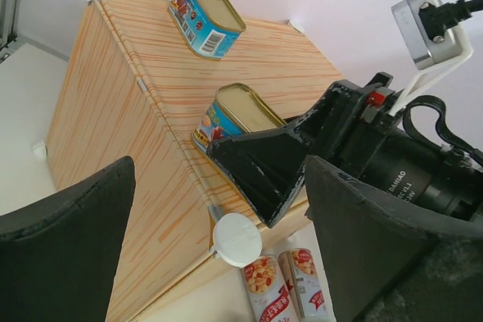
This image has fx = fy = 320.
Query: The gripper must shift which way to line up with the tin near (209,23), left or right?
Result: Confirmed: left.
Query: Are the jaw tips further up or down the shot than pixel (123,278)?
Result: The jaw tips are further up in the shot.
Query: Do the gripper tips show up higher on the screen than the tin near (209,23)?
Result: No.
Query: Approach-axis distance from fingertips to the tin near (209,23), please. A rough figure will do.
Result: 0.22 m or so.
